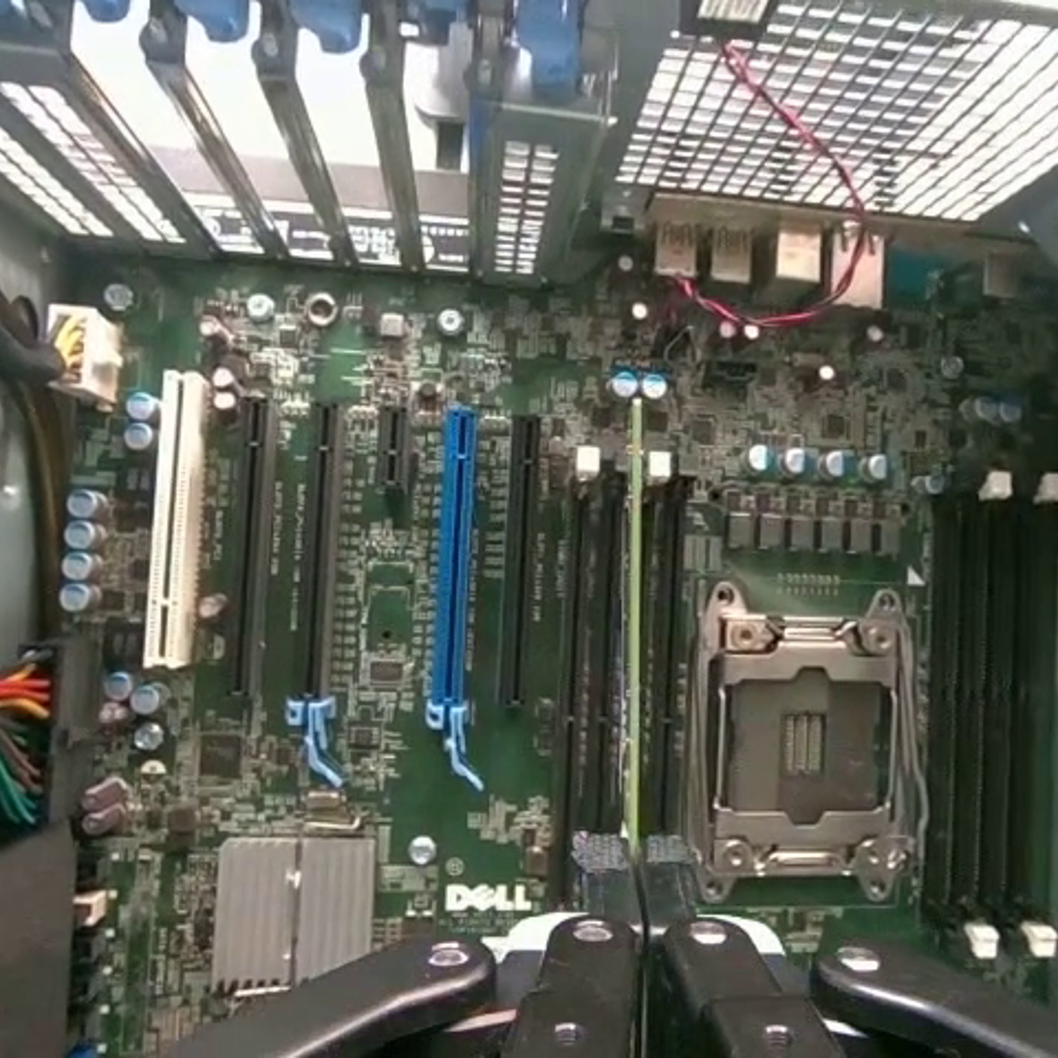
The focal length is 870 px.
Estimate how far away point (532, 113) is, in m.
0.17
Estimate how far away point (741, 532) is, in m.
0.28
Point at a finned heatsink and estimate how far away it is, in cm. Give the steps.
Pixel: (296, 907)
Endpoints: (217, 913), (371, 913)
Span in the image = 371 − 217 = 154 px
Real span ≈ 4.4 cm
Distance from the camera = focal length × real span ÷ span in the image = 870 × 4.4 ÷ 154 = 24.9 cm
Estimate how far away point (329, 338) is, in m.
0.27
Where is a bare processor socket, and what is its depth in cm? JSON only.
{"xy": [799, 737], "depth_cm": 28.3}
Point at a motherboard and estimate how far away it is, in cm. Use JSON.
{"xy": [395, 638], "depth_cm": 26.9}
